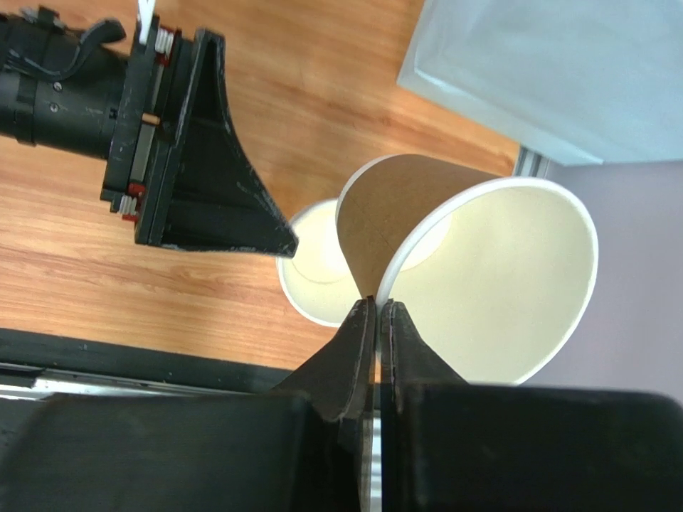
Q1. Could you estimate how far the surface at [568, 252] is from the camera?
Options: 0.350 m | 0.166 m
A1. 0.166 m

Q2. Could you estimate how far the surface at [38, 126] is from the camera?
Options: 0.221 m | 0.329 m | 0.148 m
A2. 0.221 m

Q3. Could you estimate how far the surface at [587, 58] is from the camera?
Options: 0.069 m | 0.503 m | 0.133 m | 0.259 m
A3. 0.259 m

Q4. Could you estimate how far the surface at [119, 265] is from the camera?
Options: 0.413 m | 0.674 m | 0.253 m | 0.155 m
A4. 0.413 m

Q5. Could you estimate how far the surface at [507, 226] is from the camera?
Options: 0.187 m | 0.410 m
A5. 0.187 m

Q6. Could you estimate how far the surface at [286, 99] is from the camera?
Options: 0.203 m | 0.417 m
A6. 0.417 m

